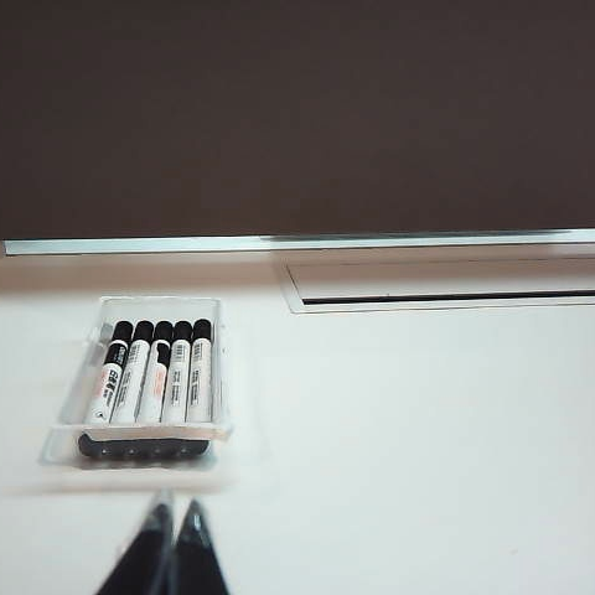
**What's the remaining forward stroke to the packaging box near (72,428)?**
179 millimetres

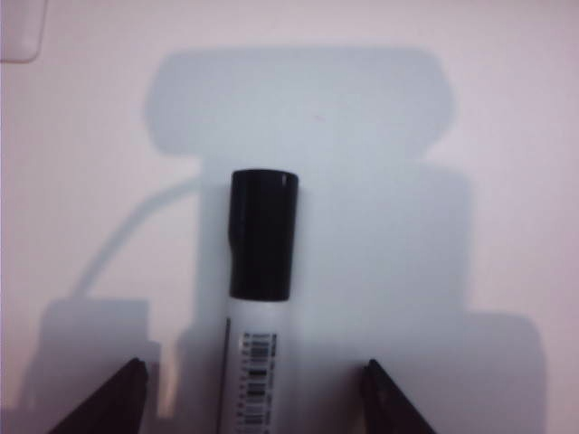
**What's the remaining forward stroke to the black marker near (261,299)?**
10 millimetres

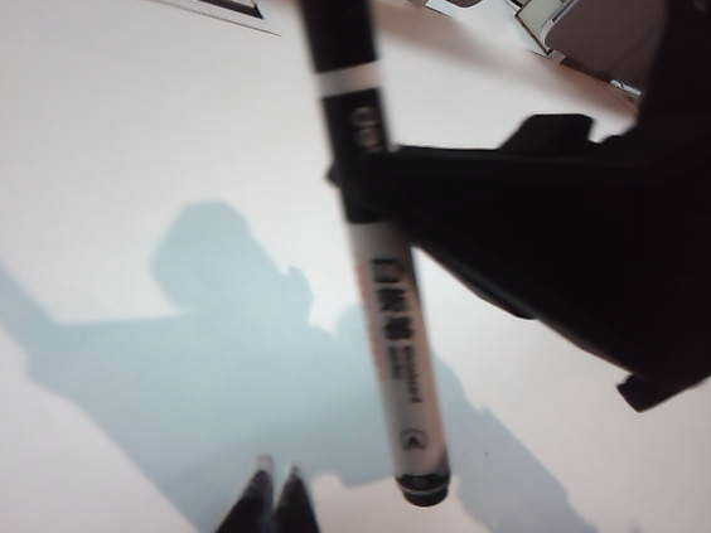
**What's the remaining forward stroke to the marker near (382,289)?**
50 millimetres

